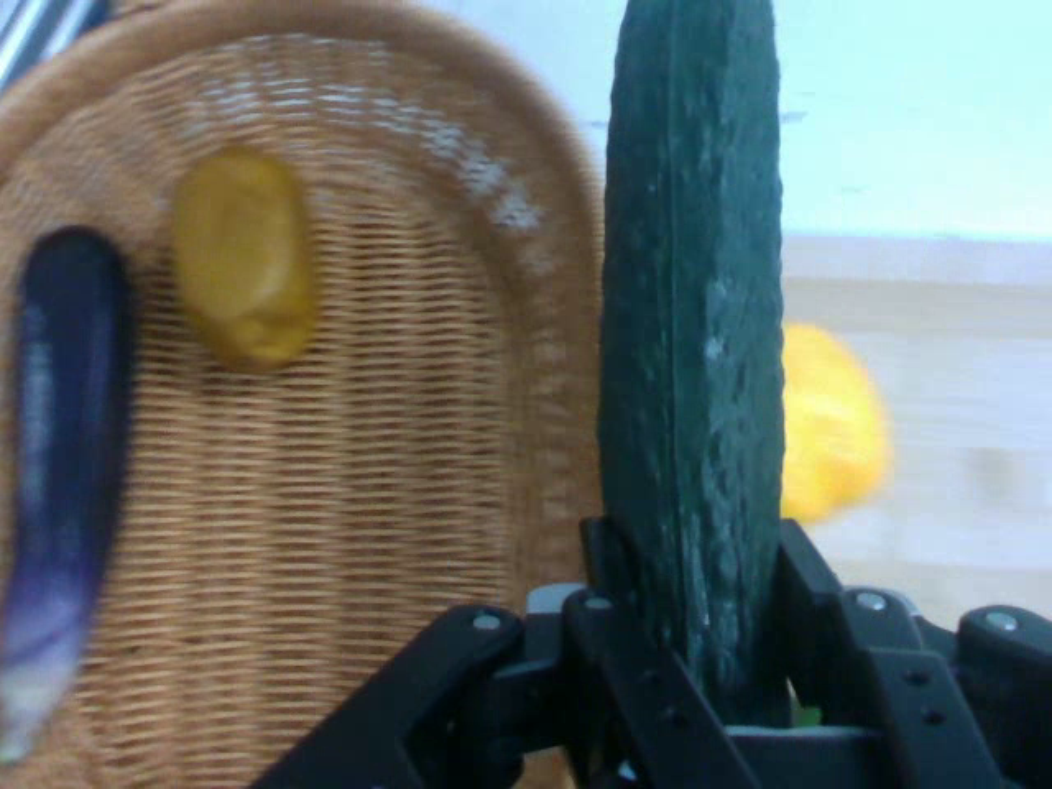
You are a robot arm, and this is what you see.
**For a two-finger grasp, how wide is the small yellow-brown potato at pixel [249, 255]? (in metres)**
0.052

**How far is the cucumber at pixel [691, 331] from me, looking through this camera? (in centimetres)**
15.3

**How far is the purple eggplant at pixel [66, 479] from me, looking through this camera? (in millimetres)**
361

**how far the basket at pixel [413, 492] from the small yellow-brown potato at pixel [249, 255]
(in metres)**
0.109

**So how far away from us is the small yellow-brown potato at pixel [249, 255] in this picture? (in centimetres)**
36.4

